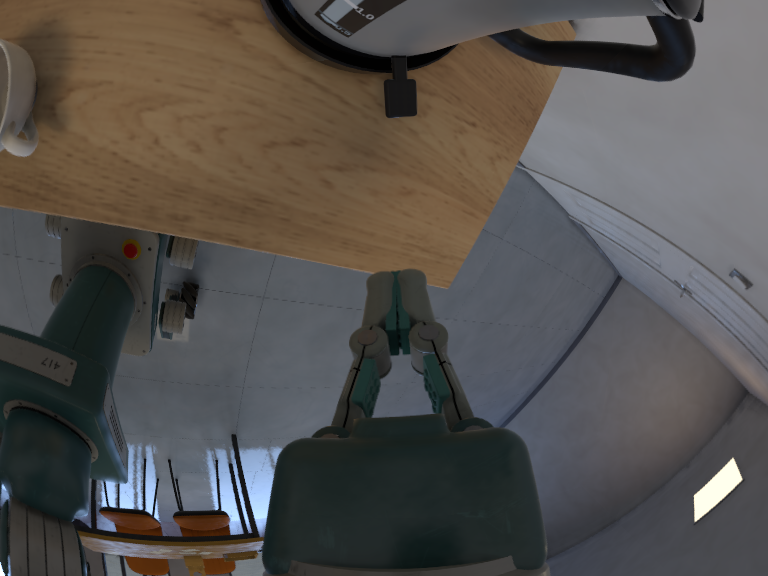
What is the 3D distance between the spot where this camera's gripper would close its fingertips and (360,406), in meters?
0.052

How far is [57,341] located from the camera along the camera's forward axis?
0.236m

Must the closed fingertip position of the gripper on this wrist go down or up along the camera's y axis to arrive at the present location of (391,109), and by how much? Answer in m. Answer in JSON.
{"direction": "up", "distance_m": 0.133}

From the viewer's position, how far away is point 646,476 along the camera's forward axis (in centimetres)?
226.7

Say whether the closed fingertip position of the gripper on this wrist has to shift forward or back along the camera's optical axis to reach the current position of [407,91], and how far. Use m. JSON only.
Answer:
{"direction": "forward", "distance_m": 0.059}

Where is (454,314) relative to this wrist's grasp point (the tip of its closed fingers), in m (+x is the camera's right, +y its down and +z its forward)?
(0.447, 0.165, 1.720)

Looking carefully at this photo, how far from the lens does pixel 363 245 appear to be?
0.290 meters

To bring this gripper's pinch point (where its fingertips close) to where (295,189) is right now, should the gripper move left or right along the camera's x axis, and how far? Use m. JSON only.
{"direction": "left", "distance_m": 0.080}

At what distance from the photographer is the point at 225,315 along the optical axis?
1135 millimetres

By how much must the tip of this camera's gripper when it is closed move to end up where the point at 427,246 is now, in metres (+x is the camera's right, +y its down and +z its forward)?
(0.044, -0.052, 0.208)

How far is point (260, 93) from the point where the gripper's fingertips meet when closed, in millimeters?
185

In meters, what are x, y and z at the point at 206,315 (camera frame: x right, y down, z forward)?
(-0.757, 0.117, 1.090)

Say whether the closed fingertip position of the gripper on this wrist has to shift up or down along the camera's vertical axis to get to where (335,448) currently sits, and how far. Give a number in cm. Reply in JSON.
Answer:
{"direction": "down", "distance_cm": 2.9}

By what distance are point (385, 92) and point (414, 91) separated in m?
0.023

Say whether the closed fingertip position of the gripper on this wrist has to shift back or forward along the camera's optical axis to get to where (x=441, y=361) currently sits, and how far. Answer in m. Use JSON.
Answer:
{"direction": "back", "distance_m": 0.035}

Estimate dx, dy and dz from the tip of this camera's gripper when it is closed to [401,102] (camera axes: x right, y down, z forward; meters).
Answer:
(0.007, -0.139, 0.063)

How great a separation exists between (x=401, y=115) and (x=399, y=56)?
0.150 ft

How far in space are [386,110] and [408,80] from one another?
0.029 metres

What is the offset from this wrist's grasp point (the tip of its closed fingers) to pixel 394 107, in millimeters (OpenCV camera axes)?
(2, -135, 63)

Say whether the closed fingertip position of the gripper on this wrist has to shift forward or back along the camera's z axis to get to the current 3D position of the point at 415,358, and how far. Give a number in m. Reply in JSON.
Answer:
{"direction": "back", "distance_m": 0.025}
